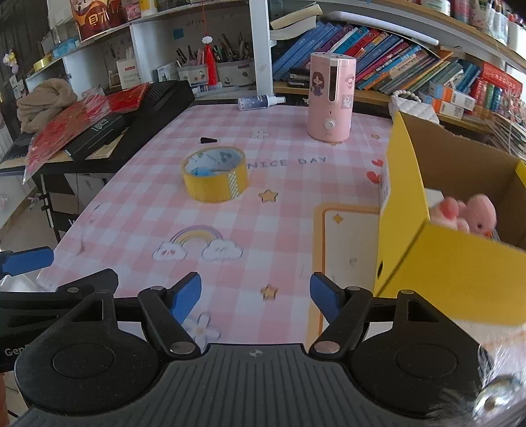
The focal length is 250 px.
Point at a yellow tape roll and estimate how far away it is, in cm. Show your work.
Position in the image: (223, 184)
Edges: (184, 180), (247, 169)
Size in pixels = sqrt((247 - 184)^2 + (180 - 169)^2) = 64 px
Real size: about 8.6 cm
Depth = focal length * real size / size in pixels = 250 * 8.6 / 64 = 33.6 cm
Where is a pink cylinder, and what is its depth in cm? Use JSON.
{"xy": [333, 73], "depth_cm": 33.0}
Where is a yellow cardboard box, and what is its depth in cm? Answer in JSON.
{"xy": [437, 156], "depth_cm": 26.7}
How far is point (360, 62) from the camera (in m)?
0.512
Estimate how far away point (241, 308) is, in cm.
22.0
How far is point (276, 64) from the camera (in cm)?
57.8
